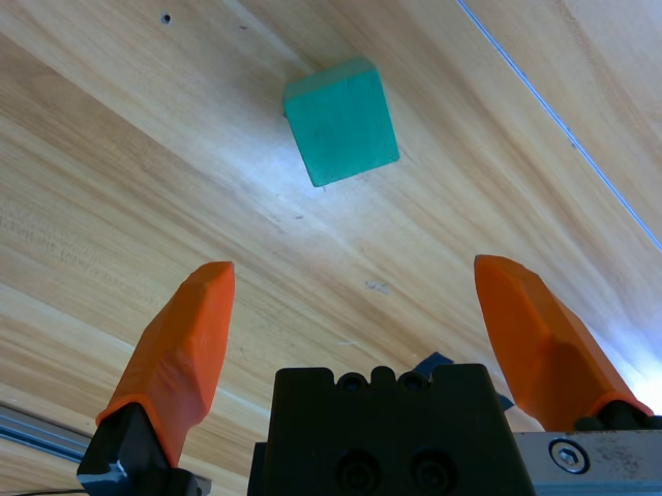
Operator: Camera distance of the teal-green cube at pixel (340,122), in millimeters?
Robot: 167
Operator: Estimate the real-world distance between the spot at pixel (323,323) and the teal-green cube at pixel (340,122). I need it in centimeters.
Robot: 15.3
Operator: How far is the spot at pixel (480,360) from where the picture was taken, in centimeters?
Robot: 30.8
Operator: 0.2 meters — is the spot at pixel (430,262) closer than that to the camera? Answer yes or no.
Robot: No
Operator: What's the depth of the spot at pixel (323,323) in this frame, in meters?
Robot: 0.280
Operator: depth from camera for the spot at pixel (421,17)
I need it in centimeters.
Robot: 18.4
